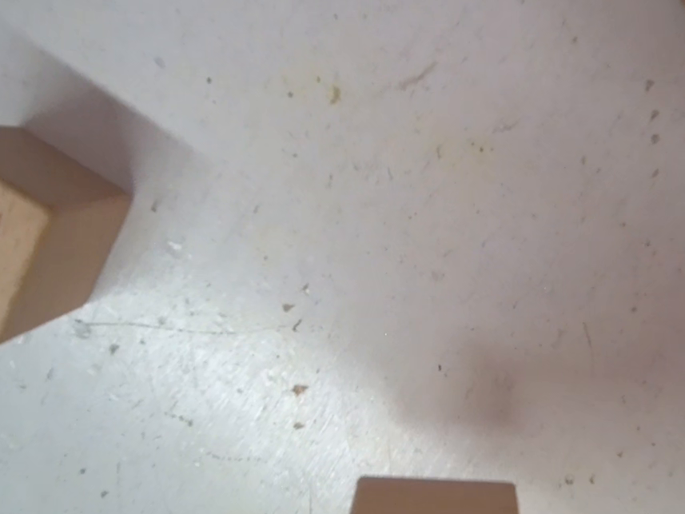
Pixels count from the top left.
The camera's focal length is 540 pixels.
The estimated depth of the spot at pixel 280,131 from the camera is 13 centimeters.
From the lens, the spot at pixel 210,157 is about 13 centimeters away.
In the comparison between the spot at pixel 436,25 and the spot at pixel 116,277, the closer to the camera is the spot at pixel 436,25.
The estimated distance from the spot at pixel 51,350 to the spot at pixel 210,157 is 6 centimeters.
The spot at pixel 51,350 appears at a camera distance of 15 centimeters.
